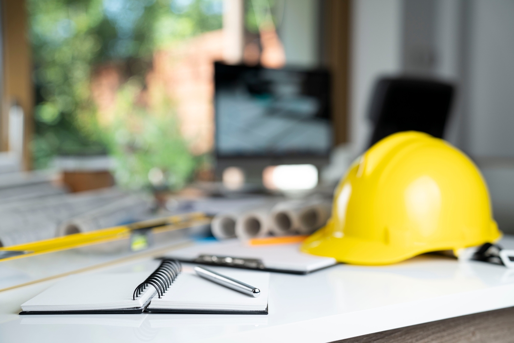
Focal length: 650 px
1. What's the actual width across the silver pen? [centimeters]
1.2 cm
2. how long is the white notebook cover at <126, 285> actually, not in the image
[centimeters]
27.5 cm
3. Which one is closer up, the silver pen or the yellow hard hat?
the silver pen
